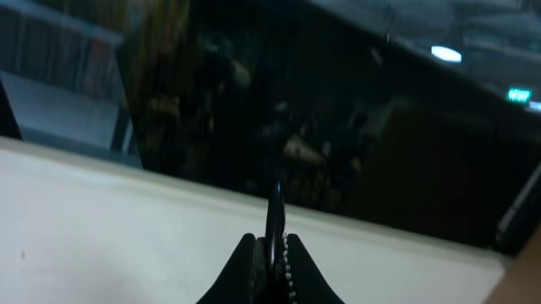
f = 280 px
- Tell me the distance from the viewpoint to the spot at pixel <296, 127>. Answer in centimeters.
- 66cm
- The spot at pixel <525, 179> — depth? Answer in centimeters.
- 87cm
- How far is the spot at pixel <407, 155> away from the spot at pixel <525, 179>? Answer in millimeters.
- 457mm
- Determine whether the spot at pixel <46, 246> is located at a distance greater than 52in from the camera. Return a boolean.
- false
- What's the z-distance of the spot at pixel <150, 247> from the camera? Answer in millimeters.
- 586mm
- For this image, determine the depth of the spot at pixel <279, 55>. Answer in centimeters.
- 60cm
